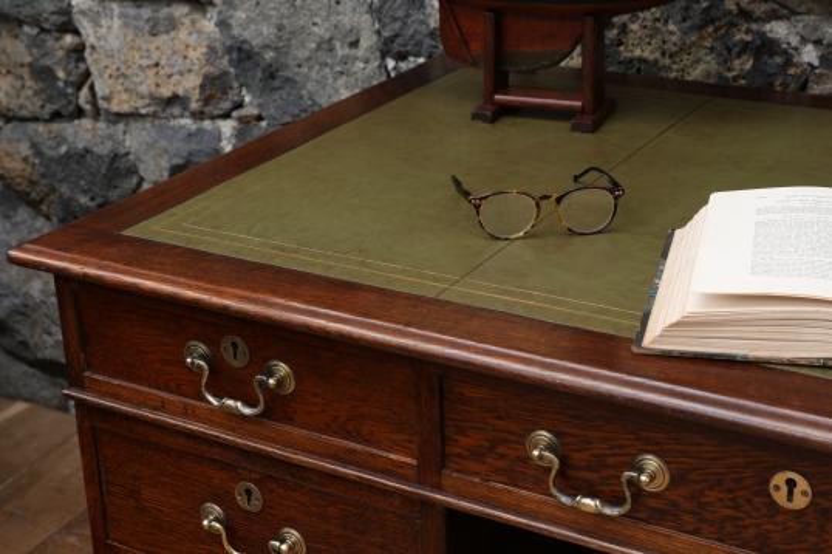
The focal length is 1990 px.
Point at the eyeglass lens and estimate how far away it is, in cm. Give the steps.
Position in the image: (508, 214)
Opposite edges: (480, 218), (535, 211)
Span in pixels = √((535 − 480)² + (218 − 211)²) = 55 px
Real span ≈ 4.9 cm
Depth = focal length × real span / span in pixels = 1990 × 4.9 / 55 = 177.3 cm
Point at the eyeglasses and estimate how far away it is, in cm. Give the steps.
Position in the image: (529, 209)
Opposite edges: (477, 212), (617, 201)
Span in pixels = √((617 − 477)² + (212 − 201)²) = 140 px
Real span ≈ 12.2 cm
Depth = focal length × real span / span in pixels = 1990 × 12.2 / 140 = 173.4 cm
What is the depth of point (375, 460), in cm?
165.5
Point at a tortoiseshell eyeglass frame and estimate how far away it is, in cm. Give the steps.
Position in the image: (542, 198)
Opposite edges: (469, 203), (624, 194)
Span in pixels = √((624 − 469)² + (203 − 194)²) = 155 px
Real span ≈ 13.4 cm
Depth = focal length × real span / span in pixels = 1990 × 13.4 / 155 = 172.0 cm
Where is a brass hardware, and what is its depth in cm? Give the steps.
Position in the image: (636, 474)
Opposite edges: (526, 451), (665, 488)
Span in pixels = √((665 − 526)² + (488 − 451)²) = 144 px
Real span ≈ 11.1 cm
Depth = focal length × real span / span in pixels = 1990 × 11.1 / 144 = 153.4 cm
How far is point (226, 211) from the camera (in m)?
1.784
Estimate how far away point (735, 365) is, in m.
1.488
